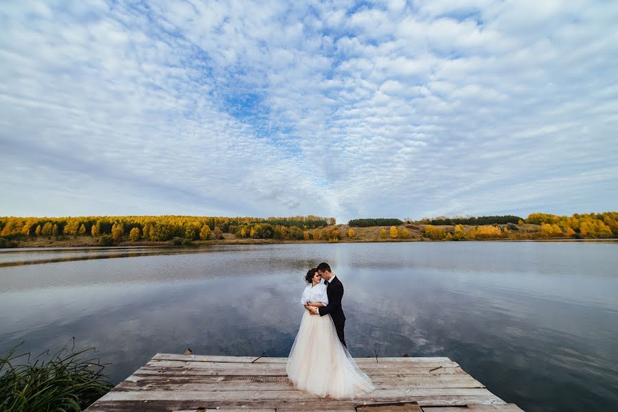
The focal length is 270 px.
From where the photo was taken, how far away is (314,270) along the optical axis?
20.9 ft

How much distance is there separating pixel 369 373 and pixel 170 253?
70.2 m

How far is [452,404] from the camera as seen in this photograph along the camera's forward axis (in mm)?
5594

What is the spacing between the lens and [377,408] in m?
5.29

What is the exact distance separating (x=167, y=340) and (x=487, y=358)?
1369cm

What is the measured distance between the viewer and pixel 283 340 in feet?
39.4

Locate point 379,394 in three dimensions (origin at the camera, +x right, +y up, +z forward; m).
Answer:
(1.55, -4.15, 5.85)

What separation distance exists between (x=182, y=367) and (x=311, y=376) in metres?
3.74

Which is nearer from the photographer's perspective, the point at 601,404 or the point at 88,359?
the point at 601,404

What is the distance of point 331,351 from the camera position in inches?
236

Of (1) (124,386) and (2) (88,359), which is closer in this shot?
(1) (124,386)

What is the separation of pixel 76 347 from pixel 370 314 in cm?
1454

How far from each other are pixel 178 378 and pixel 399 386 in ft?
17.7

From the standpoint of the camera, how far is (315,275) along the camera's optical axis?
20.8ft

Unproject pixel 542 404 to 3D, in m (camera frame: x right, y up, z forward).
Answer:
(6.76, -5.74, 7.69)

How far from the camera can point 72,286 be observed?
2473cm

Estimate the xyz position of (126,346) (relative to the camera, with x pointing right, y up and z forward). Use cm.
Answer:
(-812, -626, 1183)

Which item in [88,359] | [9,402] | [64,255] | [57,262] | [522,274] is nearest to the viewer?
[9,402]

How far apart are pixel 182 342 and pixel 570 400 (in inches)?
559

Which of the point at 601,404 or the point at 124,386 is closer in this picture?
the point at 124,386

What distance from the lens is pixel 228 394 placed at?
585 centimetres

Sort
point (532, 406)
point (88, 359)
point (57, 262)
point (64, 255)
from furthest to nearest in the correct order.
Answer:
1. point (64, 255)
2. point (57, 262)
3. point (88, 359)
4. point (532, 406)

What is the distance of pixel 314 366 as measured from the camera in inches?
236
